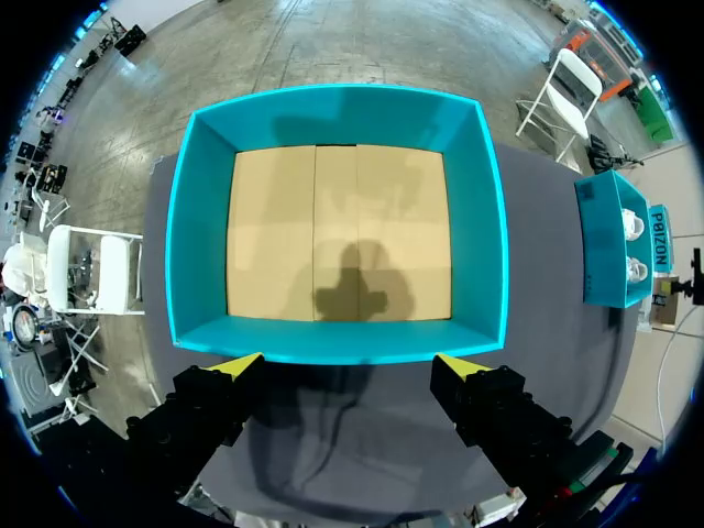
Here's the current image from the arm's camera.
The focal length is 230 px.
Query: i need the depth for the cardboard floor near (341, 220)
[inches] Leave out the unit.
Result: 13.3
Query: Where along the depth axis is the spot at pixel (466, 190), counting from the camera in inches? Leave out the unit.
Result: 10.8
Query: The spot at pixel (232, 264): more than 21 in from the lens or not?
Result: No.
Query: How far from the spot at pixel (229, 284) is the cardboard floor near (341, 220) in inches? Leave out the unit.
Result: 8.1
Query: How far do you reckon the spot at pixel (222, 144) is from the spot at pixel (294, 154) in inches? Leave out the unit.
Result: 4.8
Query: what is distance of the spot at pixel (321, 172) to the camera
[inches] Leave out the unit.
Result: 13.3
